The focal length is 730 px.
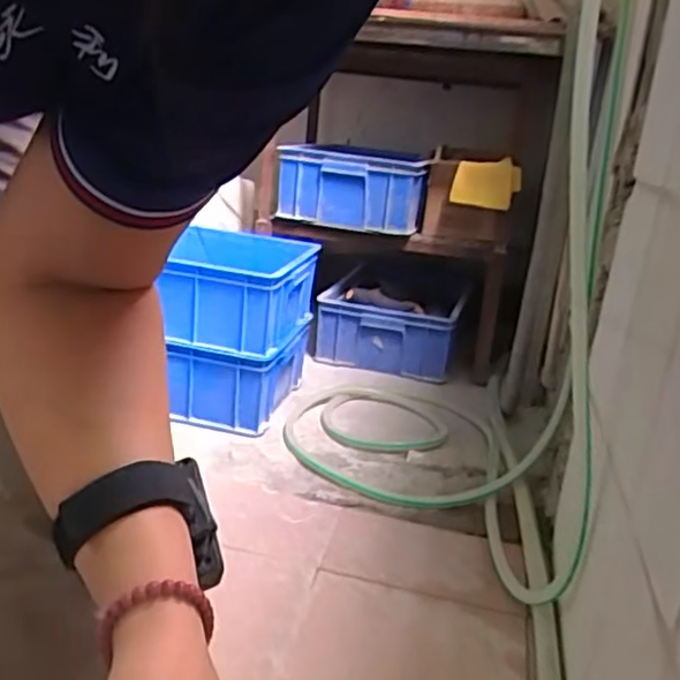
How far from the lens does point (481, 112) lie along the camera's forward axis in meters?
2.038

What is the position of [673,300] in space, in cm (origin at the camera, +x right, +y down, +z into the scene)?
(33.7, -4.0, 73.4)

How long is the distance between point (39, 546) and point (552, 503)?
3.506ft

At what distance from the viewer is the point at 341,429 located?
1.625 m

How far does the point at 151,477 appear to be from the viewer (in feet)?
1.166

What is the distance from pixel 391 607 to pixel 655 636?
0.515 meters

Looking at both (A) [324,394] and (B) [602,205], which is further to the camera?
(A) [324,394]

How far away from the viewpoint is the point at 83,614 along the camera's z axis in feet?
1.490

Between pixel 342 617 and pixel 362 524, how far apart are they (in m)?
0.250

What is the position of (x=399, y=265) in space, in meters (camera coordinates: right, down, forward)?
(0.191, -0.240, 2.343)

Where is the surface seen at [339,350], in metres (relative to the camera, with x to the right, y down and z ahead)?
(-0.002, 0.030, 1.968)

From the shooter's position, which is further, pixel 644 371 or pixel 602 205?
pixel 602 205

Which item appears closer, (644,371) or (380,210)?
(644,371)

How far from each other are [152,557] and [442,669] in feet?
2.421

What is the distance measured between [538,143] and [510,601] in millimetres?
1240

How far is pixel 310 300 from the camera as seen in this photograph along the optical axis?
1.801m

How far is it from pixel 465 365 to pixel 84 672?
1608mm

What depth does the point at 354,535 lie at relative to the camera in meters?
1.230

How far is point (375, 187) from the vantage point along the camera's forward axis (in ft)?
6.101

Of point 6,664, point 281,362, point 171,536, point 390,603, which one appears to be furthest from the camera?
point 281,362

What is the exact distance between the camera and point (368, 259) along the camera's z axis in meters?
2.470

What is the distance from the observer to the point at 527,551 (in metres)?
1.206

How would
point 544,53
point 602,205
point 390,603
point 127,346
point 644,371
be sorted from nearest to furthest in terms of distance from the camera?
point 127,346, point 644,371, point 390,603, point 602,205, point 544,53
